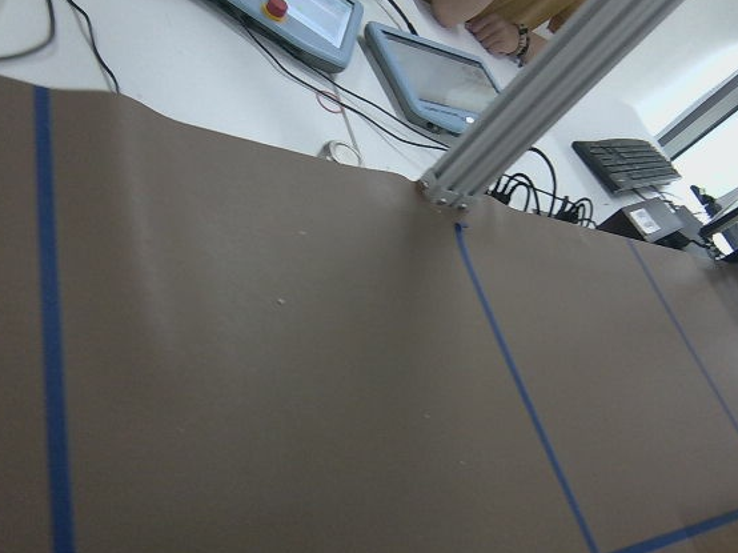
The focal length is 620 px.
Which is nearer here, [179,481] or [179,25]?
[179,481]

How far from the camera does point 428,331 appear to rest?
553mm

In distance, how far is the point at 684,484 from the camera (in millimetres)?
649

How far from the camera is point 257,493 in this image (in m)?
0.38

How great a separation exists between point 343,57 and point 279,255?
484 mm

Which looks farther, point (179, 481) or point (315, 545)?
point (315, 545)

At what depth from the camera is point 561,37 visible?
1.756ft

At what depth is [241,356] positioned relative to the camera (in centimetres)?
42.8

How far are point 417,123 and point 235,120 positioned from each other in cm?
33.4

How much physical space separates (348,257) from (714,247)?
1.03 meters

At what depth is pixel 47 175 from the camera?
419 millimetres

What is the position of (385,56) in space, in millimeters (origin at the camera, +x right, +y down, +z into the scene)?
(27, -348, 977)

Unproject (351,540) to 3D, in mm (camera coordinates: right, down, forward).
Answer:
(-11, 169, 397)

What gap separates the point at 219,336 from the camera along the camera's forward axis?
42.7 centimetres

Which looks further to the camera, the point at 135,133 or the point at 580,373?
the point at 580,373

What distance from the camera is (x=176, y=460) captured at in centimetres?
36.4

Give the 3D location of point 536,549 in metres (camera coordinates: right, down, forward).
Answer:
(0.131, 0.214, 0.481)

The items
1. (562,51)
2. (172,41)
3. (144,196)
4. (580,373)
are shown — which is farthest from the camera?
(172,41)

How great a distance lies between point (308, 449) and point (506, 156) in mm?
375

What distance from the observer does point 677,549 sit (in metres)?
0.58

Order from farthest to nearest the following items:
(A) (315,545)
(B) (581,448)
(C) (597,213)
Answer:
(C) (597,213) > (B) (581,448) > (A) (315,545)

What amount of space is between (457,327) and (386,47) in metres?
0.58

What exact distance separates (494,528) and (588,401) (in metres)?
0.22
